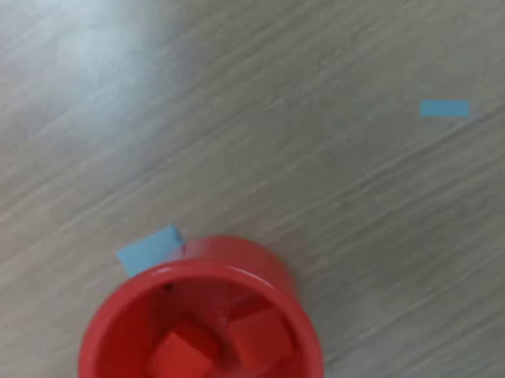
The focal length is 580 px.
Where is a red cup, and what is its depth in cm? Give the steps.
Position in the image: (223, 275)
Endpoints: (85, 333), (315, 333)
Span in the image = 315 - 85 = 230 px
Actual span: about 8.8 cm
Depth = focal length * actual span / span in the image = 580 * 8.8 / 230 = 22.2 cm
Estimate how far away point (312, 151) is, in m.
0.286
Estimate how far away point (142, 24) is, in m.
0.273
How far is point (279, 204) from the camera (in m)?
0.291
